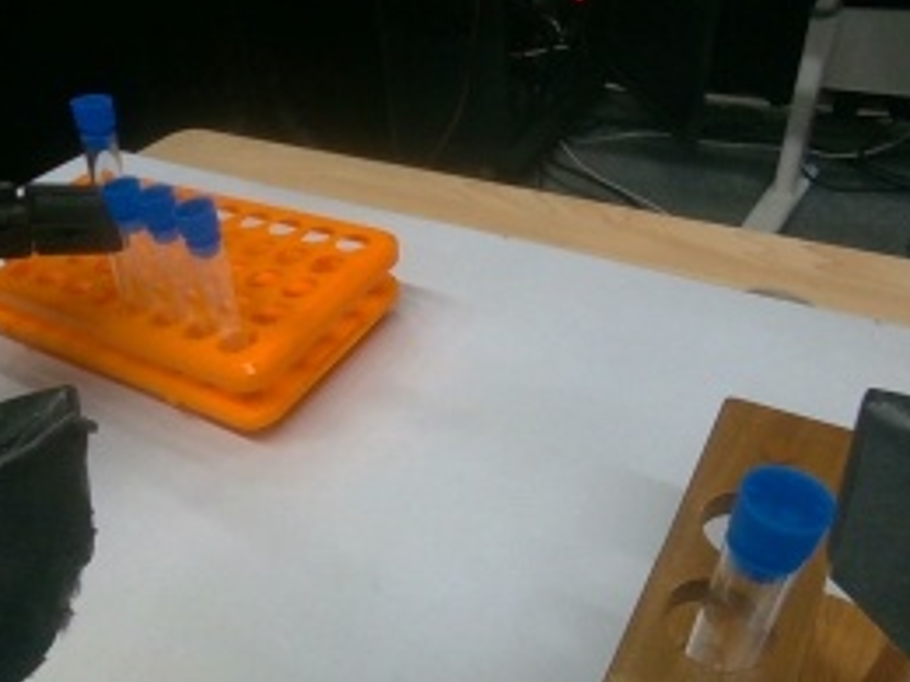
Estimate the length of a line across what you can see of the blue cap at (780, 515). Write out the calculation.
Physical size ~ 2.2 cm
Edges: (750, 576), (801, 473)
Size in the image = sqrt((801 - 750)**2 + (576 - 473)**2) = 115 px
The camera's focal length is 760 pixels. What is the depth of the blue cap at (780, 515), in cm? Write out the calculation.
Depth = focal length * physical size / size in the image = 760 * 2.2 / 115 = 14.5 cm
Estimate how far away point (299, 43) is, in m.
1.695
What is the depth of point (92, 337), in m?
0.376
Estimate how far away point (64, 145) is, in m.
1.353
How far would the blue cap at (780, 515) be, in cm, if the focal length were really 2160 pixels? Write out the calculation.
Depth = focal length * physical size / size in the image = 2160 * 2.2 / 115 = 41.3 cm
